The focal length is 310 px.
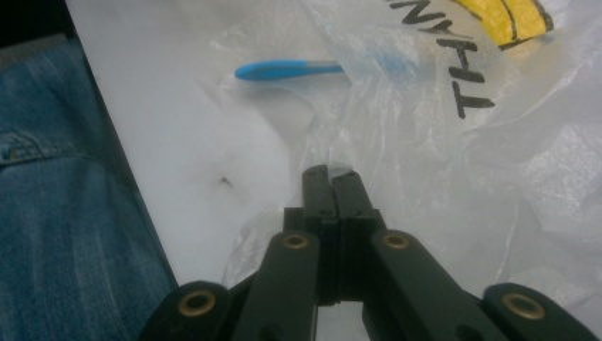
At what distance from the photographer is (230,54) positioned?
252 millimetres

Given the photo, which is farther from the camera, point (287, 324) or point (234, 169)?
point (234, 169)

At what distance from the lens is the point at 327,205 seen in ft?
0.282

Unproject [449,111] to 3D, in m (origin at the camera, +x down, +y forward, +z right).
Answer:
(-0.036, 0.187, 0.090)

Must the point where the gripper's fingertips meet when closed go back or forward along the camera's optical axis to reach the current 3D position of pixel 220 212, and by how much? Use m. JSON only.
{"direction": "forward", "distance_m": 0.064}

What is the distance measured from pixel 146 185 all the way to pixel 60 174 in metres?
0.090

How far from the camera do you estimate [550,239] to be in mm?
148

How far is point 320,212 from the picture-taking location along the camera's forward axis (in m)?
0.083

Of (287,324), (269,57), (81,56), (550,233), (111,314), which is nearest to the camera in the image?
(287,324)

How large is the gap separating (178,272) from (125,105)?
5.37 inches

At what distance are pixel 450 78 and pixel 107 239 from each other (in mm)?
242

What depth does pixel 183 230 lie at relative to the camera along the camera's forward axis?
171 millimetres

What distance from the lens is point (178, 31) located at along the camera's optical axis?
27.3cm

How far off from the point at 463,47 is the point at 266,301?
0.707 ft

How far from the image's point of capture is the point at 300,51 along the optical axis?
9.85 inches

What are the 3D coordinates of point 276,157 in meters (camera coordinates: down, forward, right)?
(-0.009, 0.195, -0.015)

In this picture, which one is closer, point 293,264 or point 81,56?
point 293,264

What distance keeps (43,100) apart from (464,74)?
337 mm

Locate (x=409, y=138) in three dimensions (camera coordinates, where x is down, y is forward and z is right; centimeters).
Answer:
(-1.9, 17.8, 6.3)

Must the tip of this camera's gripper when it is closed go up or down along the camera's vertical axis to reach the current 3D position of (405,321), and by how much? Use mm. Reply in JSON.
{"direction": "down", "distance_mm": 19}

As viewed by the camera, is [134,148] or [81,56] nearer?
[134,148]

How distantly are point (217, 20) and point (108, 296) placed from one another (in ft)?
0.772

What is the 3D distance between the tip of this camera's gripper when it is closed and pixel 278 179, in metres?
0.077

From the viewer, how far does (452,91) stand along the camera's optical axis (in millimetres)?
192

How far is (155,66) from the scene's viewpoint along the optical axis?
0.248 metres

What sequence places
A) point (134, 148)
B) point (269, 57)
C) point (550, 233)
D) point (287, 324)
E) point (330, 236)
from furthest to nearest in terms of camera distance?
point (269, 57), point (134, 148), point (550, 233), point (330, 236), point (287, 324)

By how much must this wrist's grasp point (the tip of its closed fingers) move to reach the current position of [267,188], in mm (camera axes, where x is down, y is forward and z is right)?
(4, 71, -28)
